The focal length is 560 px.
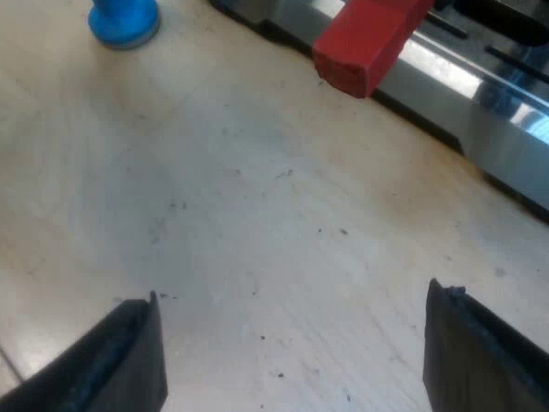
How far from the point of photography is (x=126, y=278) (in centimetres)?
32.5

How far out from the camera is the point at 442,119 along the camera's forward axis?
305 mm

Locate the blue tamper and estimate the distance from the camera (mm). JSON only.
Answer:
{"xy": [123, 16], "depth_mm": 401}

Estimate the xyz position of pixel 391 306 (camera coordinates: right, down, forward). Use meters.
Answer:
(0.061, 0.053, 0.292)

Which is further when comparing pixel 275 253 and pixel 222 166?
pixel 222 166

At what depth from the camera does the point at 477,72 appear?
0.287 metres

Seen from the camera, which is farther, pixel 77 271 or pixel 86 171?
pixel 86 171

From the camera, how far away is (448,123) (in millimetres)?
304

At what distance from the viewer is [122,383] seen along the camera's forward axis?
96 mm

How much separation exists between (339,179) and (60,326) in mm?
177

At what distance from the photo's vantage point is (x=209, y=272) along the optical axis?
0.318 meters

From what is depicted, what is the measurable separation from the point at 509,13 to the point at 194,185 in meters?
0.201

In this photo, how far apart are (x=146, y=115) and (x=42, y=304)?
137 mm

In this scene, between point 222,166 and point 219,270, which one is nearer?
point 219,270

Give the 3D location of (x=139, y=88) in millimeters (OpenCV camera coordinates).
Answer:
(-92, -80, 394)

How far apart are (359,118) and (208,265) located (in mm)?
131

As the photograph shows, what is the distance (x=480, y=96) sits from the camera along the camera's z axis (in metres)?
0.284

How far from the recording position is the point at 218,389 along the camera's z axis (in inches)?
11.23
